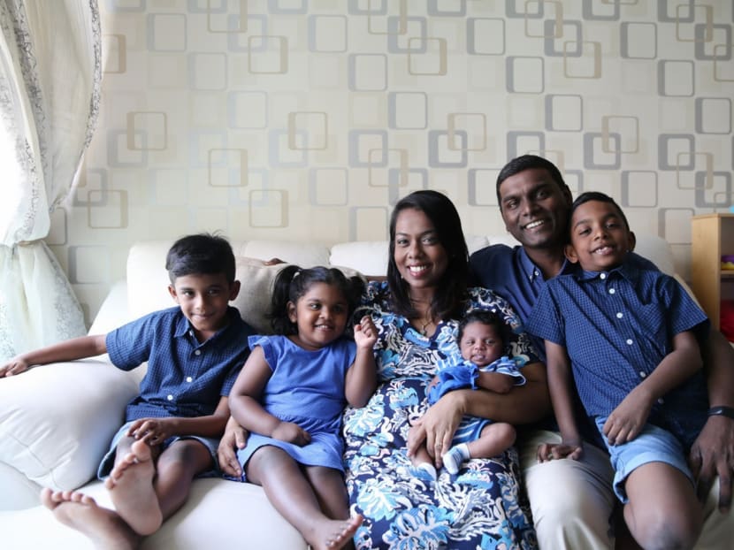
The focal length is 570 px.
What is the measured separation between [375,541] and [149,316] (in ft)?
3.06

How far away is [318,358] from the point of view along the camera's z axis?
153 centimetres

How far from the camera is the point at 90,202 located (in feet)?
7.93

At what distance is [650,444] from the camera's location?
1235 millimetres

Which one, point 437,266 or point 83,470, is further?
point 437,266

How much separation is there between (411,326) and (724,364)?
2.54 ft

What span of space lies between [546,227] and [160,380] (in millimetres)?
1157

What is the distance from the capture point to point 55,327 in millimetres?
2197

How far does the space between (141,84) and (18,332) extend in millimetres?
1114

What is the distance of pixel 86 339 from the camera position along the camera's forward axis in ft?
5.32

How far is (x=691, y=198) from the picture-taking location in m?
2.62

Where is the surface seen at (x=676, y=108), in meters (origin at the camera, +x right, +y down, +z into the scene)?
(1.40, -0.75, 2.58)

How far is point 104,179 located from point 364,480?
5.96ft

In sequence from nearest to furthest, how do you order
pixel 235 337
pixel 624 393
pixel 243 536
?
pixel 243 536
pixel 624 393
pixel 235 337

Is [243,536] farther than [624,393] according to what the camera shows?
No

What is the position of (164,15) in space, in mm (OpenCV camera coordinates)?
(-853, -1096, 2410)

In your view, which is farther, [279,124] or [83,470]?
[279,124]

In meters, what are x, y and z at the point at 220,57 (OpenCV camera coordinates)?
(-0.62, -0.93, 2.43)

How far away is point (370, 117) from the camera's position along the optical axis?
2482 mm

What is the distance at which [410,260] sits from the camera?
1541mm

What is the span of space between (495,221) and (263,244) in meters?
1.05

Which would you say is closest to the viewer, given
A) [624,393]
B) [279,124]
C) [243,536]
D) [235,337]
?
[243,536]

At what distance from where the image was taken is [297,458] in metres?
1.33
